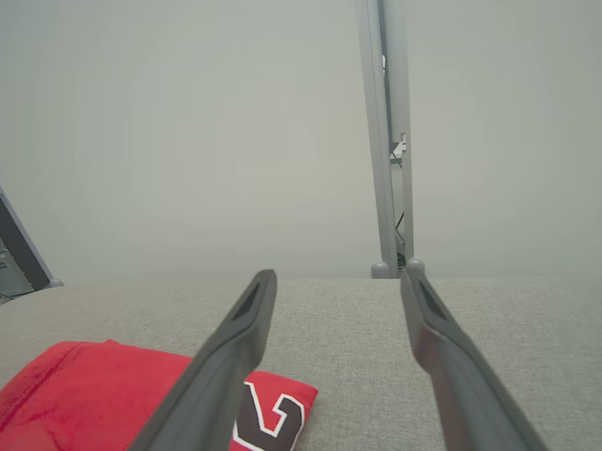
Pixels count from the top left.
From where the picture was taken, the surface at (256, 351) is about 8.4 cm away.
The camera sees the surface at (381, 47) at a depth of 55.3 cm.
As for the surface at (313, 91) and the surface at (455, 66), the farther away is the surface at (313, 91).
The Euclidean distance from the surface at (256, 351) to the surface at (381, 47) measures 60.4 cm.
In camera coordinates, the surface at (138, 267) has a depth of 88.6 cm.
